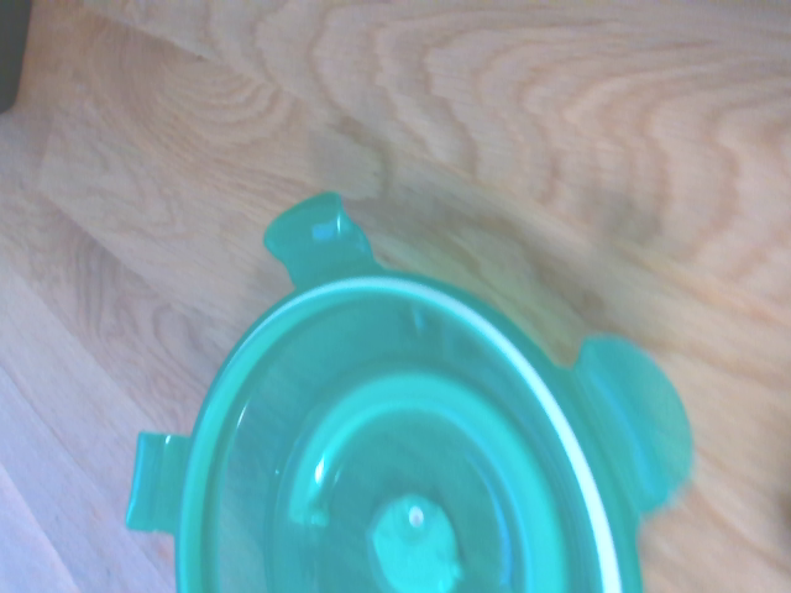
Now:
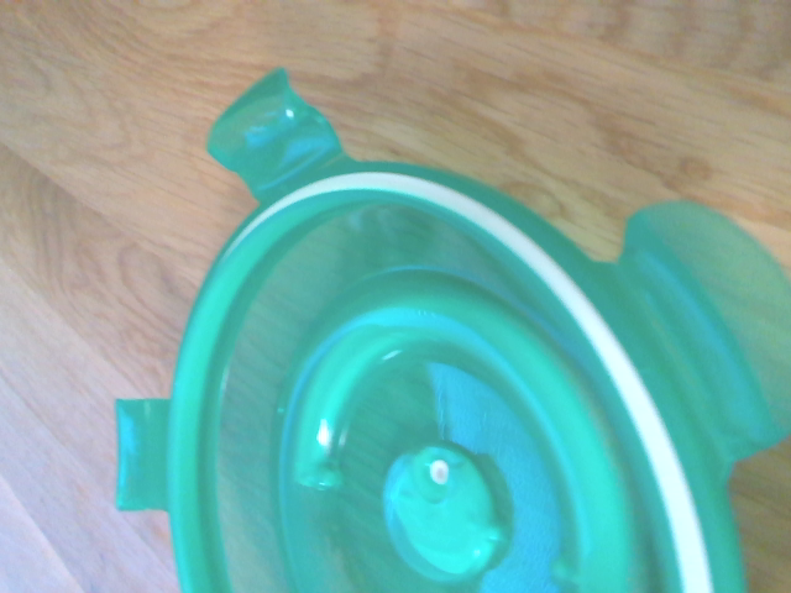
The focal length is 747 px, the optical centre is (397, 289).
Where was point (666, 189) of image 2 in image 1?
[574, 312]
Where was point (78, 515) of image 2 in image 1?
[90, 533]
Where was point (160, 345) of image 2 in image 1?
[181, 391]
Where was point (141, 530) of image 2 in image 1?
[147, 549]
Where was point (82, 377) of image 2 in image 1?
[107, 412]
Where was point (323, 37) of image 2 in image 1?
[339, 166]
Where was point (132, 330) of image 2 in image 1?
[158, 376]
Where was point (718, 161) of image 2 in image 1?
[608, 297]
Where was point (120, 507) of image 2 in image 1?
[130, 527]
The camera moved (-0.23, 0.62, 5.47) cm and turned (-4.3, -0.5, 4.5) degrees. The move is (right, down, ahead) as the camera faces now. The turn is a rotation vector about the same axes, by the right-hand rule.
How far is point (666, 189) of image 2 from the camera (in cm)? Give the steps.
In image 1: (574, 312)
Lens distortion: small
With the camera's turn undone = (574, 312) rotated by (4.3, 0.5, -4.5) degrees = (580, 242)
Shift in x = 580 - 666 = -86 px
Pixels from centre = 580 - 397 = 183 px
Depth = (focal length * move right - pixels from centre * move ahead) / shift = (747 * (-0.23) - 183 * 5.47) / (-86) = (-171.81 - 1001.01) / (-86) = -1172.82 / (-86) = 13.6 cm
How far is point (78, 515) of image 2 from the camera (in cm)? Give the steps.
In image 1: (90, 533)
Lens distortion: small
With the camera's turn undone = (90, 533) rotated by (4.3, 0.5, -4.5) degrees = (122, 494)
Shift in x = 122 - 78 = 44 px
Pixels from centre = 122 - 397 = -275 px
Depth = (focal length * move right - pixels from centre * move ahead) / shift = (747 * (-0.23) - (-275) * 5.47) / 44 = (-171.81 - (-1504.25)) / 44 = 1332.44 / 44 = 30.3 cm
